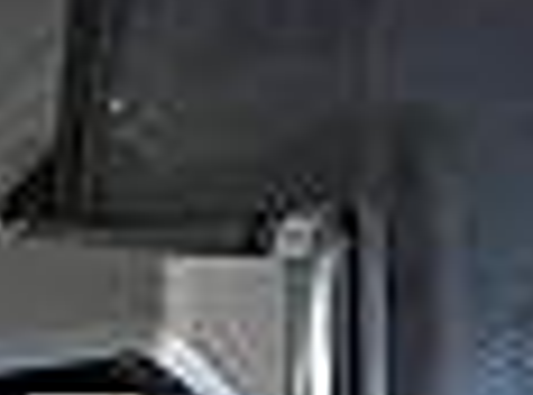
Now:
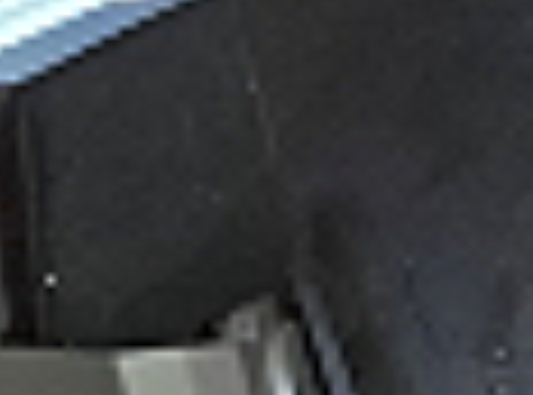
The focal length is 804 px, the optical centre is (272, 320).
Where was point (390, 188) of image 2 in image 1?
[489, 122]
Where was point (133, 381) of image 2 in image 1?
[173, 285]
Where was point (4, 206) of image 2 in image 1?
[81, 9]
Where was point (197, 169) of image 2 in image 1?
[292, 30]
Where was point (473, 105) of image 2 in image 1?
out of view
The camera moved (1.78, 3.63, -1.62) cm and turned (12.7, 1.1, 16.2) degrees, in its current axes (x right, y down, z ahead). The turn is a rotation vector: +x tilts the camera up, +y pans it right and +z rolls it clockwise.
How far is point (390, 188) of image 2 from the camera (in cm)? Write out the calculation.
In image 1: (489, 122)
Lens distortion: small
Without the rotation = (489, 122) rotated by (-12.7, -1.1, -16.2) degrees = (428, 254)
Parallax in y = 254 - 188 = 66 px
Pixels from centre = 254 - 320 = -66 px
Depth = (focal length * move down - pixels from centre * move ahead) / parallax = (804 * 3.63 - (-66) * (-1.62)) / 66 = (2918.52 - 106.92) / 66 = 2811.6 / 66 = 42.6 cm
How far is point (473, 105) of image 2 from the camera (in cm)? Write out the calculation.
In image 1: out of view, so can't triangulate
Depth by eye: about 41.9 cm
